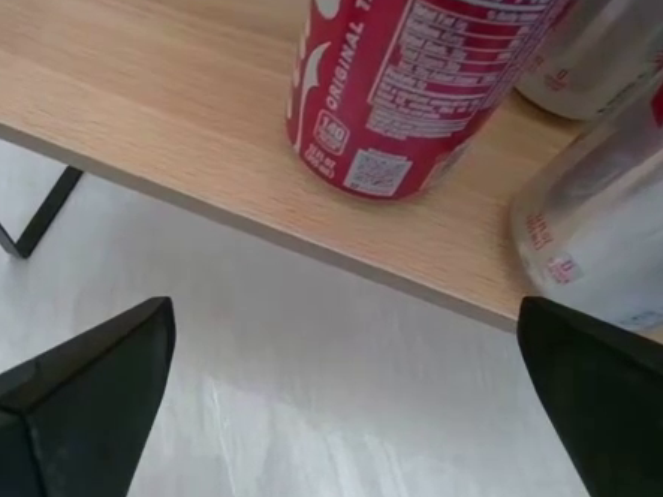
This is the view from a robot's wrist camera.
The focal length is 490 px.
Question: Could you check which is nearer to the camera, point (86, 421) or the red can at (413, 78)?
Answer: Point (86, 421)

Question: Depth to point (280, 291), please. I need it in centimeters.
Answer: Around 31.4 centimeters

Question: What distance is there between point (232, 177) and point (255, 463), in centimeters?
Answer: Around 17.3 centimeters

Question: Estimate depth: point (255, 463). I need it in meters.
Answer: Around 0.265 meters

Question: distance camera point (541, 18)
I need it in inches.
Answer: Around 4.4 inches

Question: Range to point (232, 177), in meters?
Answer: Around 0.169 meters

